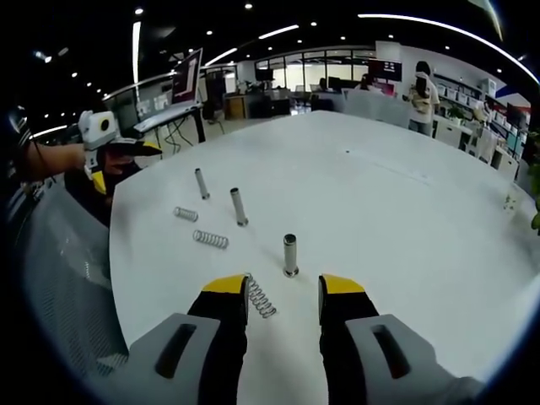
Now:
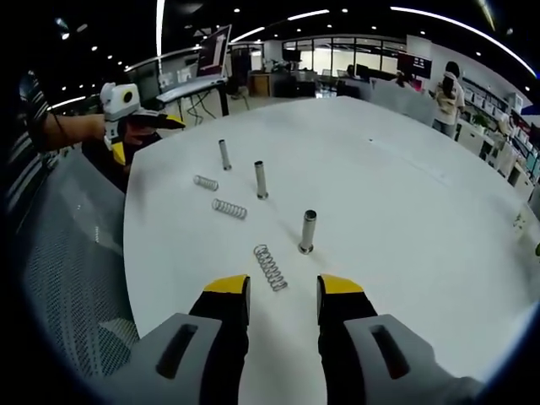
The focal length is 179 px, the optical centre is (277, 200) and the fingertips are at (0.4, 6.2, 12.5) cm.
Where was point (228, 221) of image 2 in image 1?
[210, 251]
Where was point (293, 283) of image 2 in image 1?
[282, 307]
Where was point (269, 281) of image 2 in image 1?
[257, 308]
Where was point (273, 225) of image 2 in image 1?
[255, 252]
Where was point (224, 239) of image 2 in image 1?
[208, 270]
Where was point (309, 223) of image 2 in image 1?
[289, 247]
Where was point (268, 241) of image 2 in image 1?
[252, 269]
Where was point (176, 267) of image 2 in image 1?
[164, 300]
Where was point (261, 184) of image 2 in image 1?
[240, 211]
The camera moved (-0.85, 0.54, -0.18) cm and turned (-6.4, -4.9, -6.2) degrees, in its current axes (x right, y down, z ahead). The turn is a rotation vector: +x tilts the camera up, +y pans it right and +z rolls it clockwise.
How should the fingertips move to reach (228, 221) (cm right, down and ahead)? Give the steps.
In image 1: (210, 251)
Lens distortion: small
Corrected for the turn = (210, 251) rotated by (6.4, 4.9, 6.2) degrees = (224, 223)
Shift in x = 224 - 228 = -4 px, too small to triangulate
Depth: about 23.1 cm
Right of the camera: about -6.6 cm
Down from the camera: about 2.8 cm
Offset = (right, down, depth) - fingertips = (-6.6, 2.8, 23.1) - (0.4, 6.2, 12.5) = (-7.0, -3.4, 10.6) cm
Between the fingers? no
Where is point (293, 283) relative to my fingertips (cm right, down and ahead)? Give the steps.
In image 1: (282, 307)
Lens distortion: too large to triangulate
Depth: about 16.5 cm
Right of the camera: about 1.6 cm
Down from the camera: about 8.3 cm
Offset = (right, down, depth) - fingertips = (1.6, 8.3, 16.5) - (0.4, 6.2, 12.5) = (1.2, 2.1, 4.0) cm
Between the fingers? no
